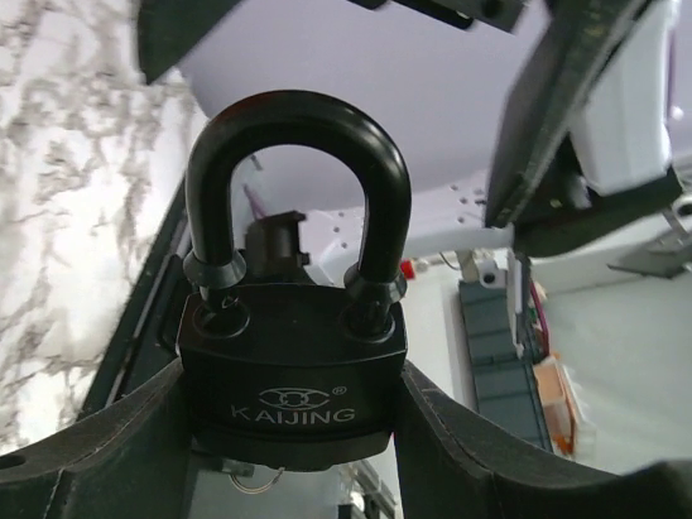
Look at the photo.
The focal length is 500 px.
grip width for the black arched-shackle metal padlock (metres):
0.046
